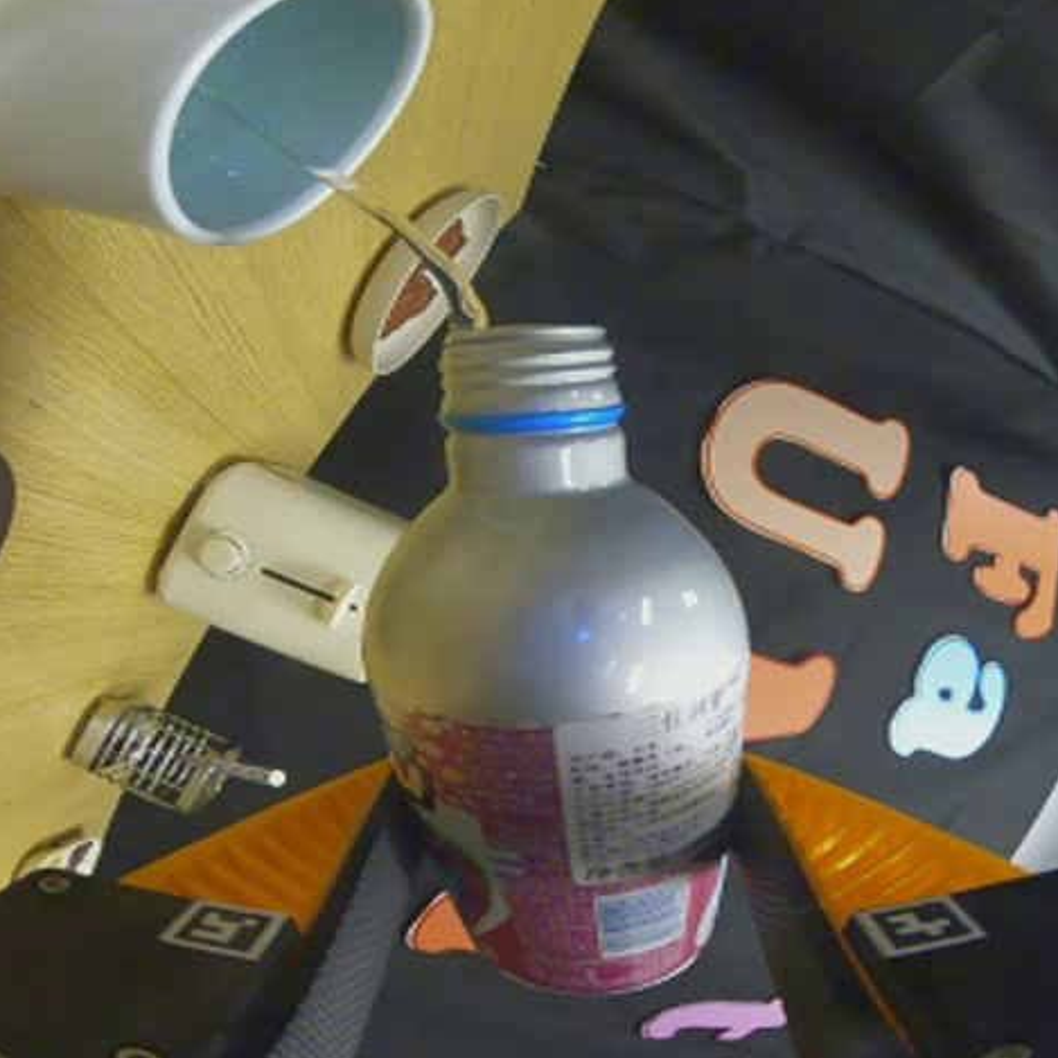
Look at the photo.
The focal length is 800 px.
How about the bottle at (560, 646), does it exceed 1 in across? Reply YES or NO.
YES.
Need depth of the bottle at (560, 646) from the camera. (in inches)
That's 3.9 in.
